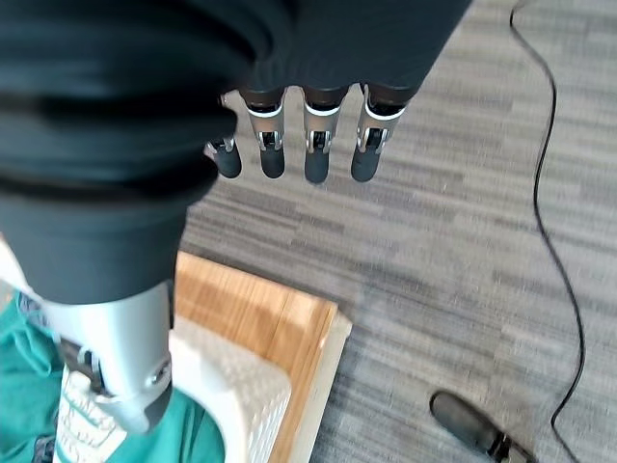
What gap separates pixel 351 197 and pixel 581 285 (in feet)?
1.498

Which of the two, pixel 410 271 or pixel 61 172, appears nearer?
pixel 61 172

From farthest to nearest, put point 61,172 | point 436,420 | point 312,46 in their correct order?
point 436,420, point 312,46, point 61,172

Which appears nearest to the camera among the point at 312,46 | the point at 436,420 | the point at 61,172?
the point at 61,172

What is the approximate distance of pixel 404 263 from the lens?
24.66 inches

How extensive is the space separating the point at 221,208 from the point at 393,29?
738 mm

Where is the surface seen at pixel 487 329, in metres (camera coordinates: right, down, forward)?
(0.359, 0.156, 0.561)

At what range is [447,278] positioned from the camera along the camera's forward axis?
0.600 meters

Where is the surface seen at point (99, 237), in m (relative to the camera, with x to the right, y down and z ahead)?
(-0.029, -0.001, 0.047)

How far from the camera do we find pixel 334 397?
0.585m

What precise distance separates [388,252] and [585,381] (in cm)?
38.9

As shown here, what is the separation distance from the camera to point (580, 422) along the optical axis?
0.493 m

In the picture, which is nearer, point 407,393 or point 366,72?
point 366,72

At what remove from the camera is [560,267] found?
56.2cm

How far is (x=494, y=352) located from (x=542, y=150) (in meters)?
0.428

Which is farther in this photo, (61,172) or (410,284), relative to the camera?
(410,284)

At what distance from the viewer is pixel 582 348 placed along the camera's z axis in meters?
0.520

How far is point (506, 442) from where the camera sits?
0.508m

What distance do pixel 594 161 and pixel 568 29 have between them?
1.143ft

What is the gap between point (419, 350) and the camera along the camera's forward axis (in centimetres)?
57.5

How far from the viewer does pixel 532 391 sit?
0.521 meters

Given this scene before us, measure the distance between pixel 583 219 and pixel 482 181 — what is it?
0.190m

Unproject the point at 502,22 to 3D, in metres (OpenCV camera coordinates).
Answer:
(0.513, -0.543, 0.735)
